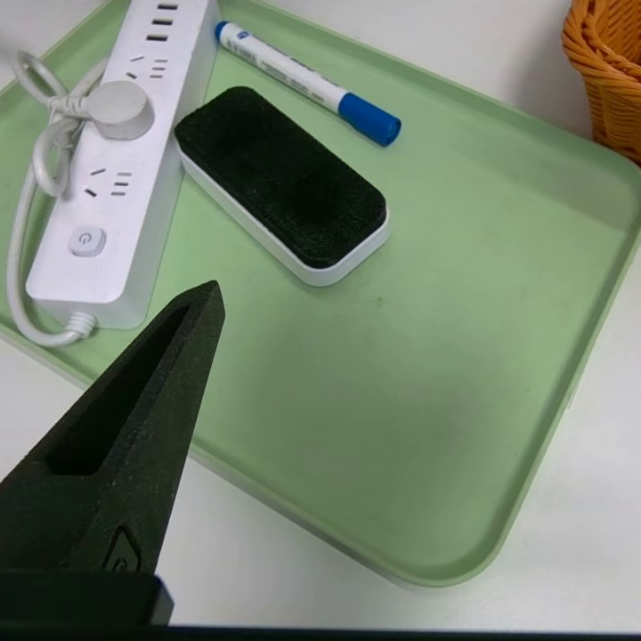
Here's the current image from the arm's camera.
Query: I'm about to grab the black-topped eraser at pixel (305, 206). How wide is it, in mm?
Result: Around 61 millimeters
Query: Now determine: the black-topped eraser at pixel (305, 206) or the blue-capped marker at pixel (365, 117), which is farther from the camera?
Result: The blue-capped marker
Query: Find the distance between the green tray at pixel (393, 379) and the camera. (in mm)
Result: Around 293 millimeters
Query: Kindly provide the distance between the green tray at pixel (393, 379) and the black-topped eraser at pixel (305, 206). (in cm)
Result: Around 9.9 centimeters
